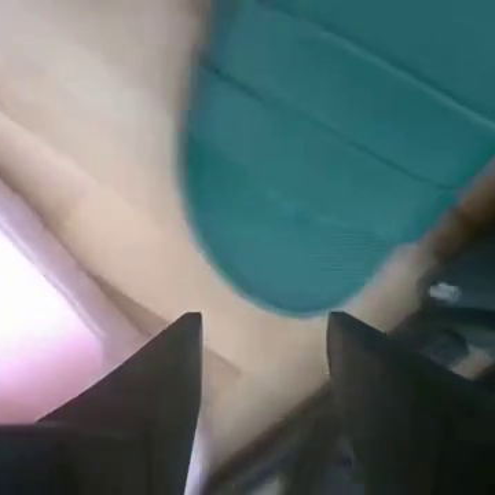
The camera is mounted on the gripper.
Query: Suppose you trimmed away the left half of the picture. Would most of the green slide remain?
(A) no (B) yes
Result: (B)
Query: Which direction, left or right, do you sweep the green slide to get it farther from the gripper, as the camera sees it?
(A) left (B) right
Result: (B)
